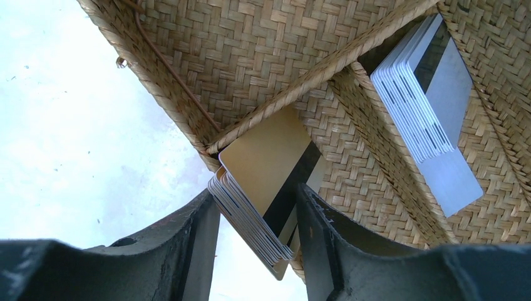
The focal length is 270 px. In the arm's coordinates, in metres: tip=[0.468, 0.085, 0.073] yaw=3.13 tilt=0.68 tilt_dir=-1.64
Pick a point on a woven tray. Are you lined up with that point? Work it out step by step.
Woven tray: pixel (262, 54)
Where the gripper would land if lowered straight down: (258, 189)
Error right in the picture ≈ 0.004 m
Error up in the picture ≈ 0.077 m
Picture right, in the arm's axes = (cos(yaw), sin(yaw)) = (cos(3.13), sin(3.13)) = (-1.000, 0.012)
Picture up, in the arm's axes = (-sin(yaw), cos(yaw)) = (-0.012, -1.000)
Move = error right × picture right + error up × picture up = 0.004 × (-1.000, 0.012) + 0.077 × (-0.012, -1.000) = (-0.005, -0.077) m
New position = tip + move = (0.468, 0.085) + (-0.005, -0.077) = (0.463, 0.008) m
Distance to move = √((-0.005)² + (-0.077)²) = 0.077 m
Lined up (within 0.02 m)? 0.077 ≥ 0.02, so no
